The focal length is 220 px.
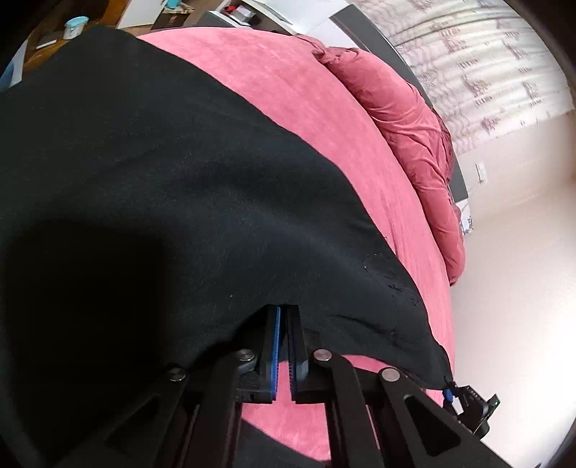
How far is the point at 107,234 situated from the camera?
0.07 m

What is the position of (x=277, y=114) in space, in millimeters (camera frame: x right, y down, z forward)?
(-7, -160, 224)

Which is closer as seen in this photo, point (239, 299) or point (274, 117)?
point (239, 299)

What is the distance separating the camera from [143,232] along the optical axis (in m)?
0.08

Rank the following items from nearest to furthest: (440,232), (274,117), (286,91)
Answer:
1. (274,117)
2. (286,91)
3. (440,232)

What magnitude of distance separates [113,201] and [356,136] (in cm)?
48.4

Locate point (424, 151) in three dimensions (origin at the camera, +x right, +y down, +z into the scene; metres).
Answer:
(0.648, -0.459, 0.793)

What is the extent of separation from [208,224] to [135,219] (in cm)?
3.5

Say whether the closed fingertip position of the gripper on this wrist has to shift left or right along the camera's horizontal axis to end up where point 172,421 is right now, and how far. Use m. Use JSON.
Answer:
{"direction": "left", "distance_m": 0.030}

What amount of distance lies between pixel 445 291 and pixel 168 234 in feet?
3.78

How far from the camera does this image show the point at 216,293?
0.10 meters

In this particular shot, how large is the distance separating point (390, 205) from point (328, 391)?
0.45 metres

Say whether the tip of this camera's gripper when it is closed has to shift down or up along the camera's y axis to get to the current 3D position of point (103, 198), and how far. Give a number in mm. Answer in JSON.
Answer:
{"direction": "up", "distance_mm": 56}

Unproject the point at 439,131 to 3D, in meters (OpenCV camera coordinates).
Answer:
(0.846, -0.650, 0.845)

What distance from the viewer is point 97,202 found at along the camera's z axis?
6.5cm

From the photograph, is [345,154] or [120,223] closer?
[120,223]

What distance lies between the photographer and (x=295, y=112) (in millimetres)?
257

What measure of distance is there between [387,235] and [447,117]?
169.4cm

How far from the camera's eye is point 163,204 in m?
0.09

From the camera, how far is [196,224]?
3.75 inches

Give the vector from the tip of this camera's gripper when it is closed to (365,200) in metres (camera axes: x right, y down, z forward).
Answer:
(0.126, -0.112, 0.185)

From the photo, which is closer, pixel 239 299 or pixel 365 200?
pixel 239 299

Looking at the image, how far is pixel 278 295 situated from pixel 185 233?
63 millimetres

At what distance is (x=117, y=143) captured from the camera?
7.7 centimetres

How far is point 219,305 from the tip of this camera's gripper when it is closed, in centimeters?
4.3

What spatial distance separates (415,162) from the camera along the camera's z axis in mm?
811

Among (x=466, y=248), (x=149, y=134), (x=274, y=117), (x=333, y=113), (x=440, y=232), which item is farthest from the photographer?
(x=466, y=248)
